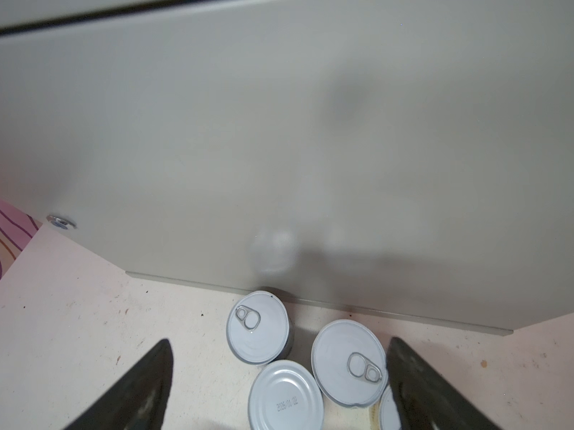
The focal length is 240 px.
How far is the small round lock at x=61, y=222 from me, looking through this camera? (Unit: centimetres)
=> 24.7
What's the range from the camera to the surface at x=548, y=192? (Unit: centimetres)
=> 11.3
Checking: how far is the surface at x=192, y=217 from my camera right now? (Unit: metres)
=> 0.191
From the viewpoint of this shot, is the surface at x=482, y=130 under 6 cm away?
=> No.
